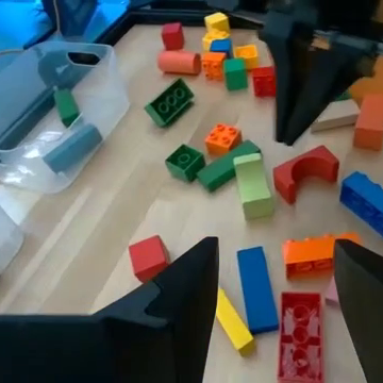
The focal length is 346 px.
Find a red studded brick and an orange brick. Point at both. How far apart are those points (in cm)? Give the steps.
Red studded brick: pixel (298, 332), depth ~ 25.8 cm
Orange brick: pixel (311, 252), depth ~ 28.4 cm
Gap in the image plane ~ 5.8 cm
Depth gap = 28.4 - 25.8 = 2.6 cm
Distance = sqrt(gap in the image plane**2 + depth gap**2) = sqrt(5.8**2 + 2.6**2) = 6.4 cm
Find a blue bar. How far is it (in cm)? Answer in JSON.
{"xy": [255, 287], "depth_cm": 29.1}
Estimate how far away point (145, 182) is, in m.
0.40
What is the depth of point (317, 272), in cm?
30.3
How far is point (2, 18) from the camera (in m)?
3.07
